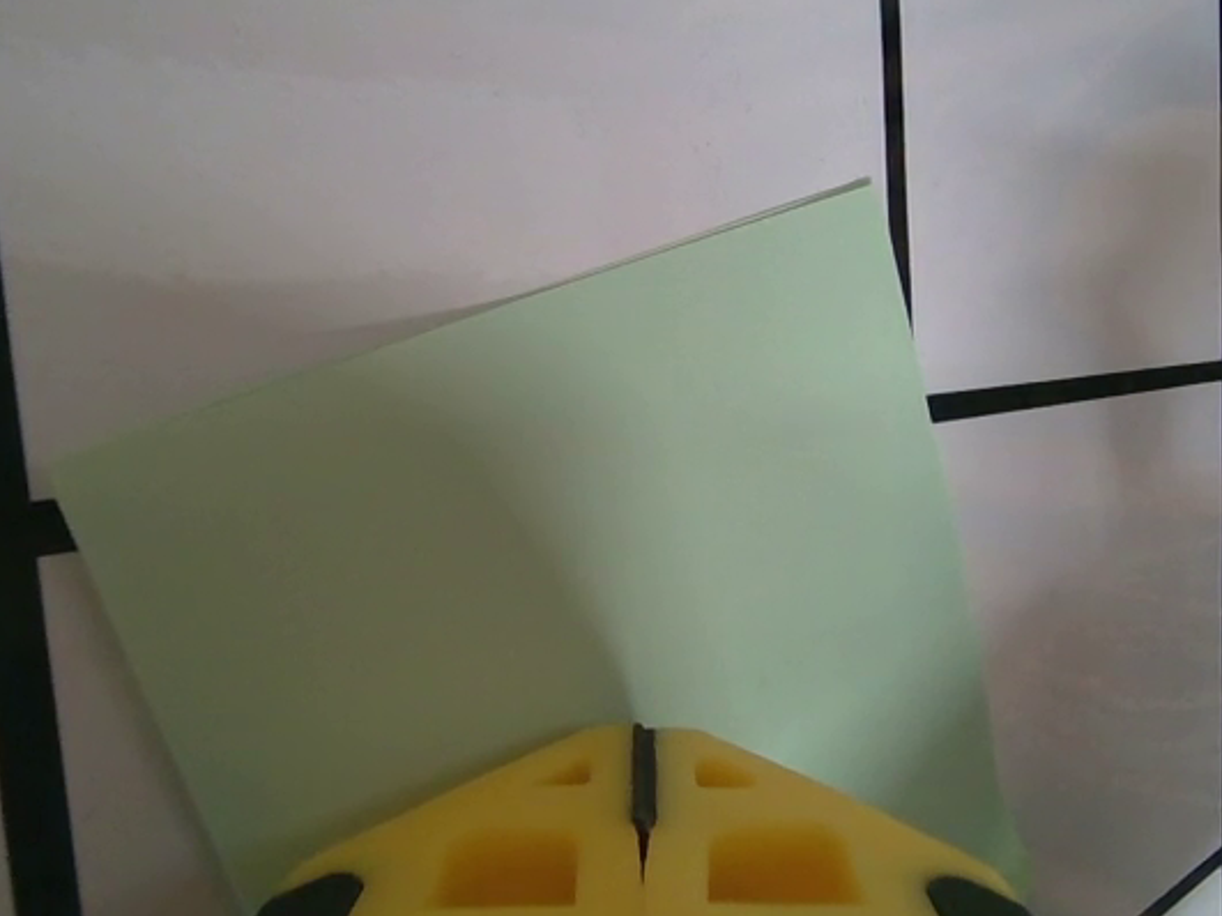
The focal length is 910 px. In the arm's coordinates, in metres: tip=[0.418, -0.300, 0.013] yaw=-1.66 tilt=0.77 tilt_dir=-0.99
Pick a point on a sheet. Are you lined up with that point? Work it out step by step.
Sheet: pixel (569, 509)
Where the gripper would land if lowered straight down: (626, 765)
Error right in the image ≈ -0.007 m
Error up in the image ≈ 0.027 m
Image right, in the arm's axes = (cos(yaw), sin(yaw)) = (cos(-1.66), sin(-1.66)) = (-0.089, -0.996)
Image up, in the arm's axes = (-sin(yaw), cos(yaw)) = (0.996, -0.089)
Move = error right * image right + error up * image up = -0.007 * (-0.089, -0.996) + 0.027 * (0.996, -0.089) = (0.028, 0.005) m
Goal = tip + move = (0.418, -0.300) + (0.028, 0.005) = (0.446, -0.295) m
Length of the move = sqrt(0.028^2 + 0.005^2) = 0.028 m
Lined up (within 0.02 m)? 0.028 >= 0.02, so no
